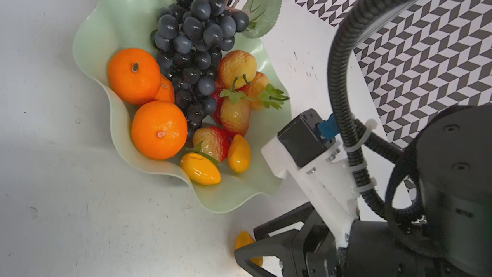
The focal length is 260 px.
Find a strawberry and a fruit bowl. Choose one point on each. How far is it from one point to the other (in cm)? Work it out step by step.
Strawberry: at (211, 138), depth ~ 25.9 cm
Fruit bowl: at (120, 22), depth ~ 23.3 cm
Difference across the image ~ 12.7 cm
Depth difference = 25.9 - 23.3 = 2.6 cm
Distance = sqrt(difference across the image**2 + depth difference**2) = sqrt(12.7**2 + 2.6**2) = 13.0 cm
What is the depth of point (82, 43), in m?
0.188
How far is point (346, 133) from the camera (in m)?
0.169
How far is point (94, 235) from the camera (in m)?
0.202
